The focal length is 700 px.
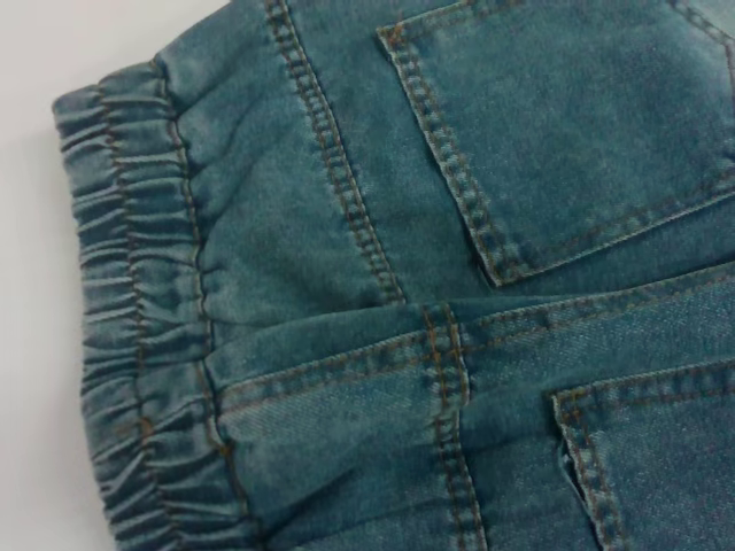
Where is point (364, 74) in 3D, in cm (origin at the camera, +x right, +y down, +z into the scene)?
(0.2, -7.8, 26.5)

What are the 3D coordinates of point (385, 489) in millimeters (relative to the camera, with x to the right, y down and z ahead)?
(8, 61, 205)

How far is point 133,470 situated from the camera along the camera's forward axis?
204 mm

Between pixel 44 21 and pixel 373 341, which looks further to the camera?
pixel 44 21

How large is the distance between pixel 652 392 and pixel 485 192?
0.281ft

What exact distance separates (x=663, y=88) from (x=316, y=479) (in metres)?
0.18

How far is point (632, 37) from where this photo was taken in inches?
10.53

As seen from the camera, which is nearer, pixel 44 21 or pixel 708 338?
pixel 708 338

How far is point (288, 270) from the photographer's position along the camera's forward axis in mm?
235

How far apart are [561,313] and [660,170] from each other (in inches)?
3.09

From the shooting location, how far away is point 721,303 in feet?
0.68

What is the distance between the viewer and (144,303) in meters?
0.23

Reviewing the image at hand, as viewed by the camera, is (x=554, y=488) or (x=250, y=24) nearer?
(x=554, y=488)

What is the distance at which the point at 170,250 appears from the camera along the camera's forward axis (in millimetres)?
236

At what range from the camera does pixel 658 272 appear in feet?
0.77

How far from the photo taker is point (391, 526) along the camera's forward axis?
204 mm

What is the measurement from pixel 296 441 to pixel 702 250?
0.488 feet

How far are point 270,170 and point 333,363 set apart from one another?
0.268 feet

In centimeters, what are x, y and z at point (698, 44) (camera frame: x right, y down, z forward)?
(12.7, -8.8, 26.4)

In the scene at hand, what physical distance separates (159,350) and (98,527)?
0.06 m

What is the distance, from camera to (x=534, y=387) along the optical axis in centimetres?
20.8
